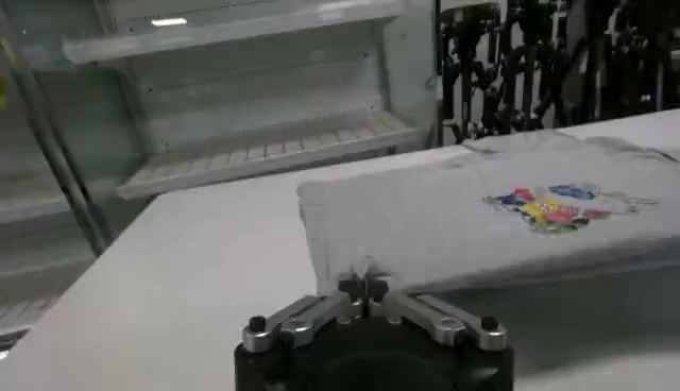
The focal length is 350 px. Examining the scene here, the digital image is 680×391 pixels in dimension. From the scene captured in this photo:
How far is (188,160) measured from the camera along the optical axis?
114.5cm

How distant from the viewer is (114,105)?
1123mm

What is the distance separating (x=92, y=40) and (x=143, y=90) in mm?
387

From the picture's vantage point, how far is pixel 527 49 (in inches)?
48.59

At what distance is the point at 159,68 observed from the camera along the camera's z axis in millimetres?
1226

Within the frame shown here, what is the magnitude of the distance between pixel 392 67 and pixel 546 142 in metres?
0.708

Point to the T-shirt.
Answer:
(478,224)

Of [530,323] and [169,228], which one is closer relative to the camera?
[530,323]

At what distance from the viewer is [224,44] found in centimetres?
123.5

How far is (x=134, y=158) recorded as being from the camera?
1173 mm

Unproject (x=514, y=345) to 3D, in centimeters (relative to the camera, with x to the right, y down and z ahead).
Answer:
(14.0, 11.7, 28.1)

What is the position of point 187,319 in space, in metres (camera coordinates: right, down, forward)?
(-0.158, 0.122, 0.359)

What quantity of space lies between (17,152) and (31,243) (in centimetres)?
33.2

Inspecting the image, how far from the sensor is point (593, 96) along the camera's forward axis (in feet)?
4.208

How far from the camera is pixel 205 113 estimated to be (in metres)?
1.309

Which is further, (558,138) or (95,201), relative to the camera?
(95,201)

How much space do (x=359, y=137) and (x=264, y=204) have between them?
601mm

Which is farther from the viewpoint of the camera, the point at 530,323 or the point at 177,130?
the point at 177,130
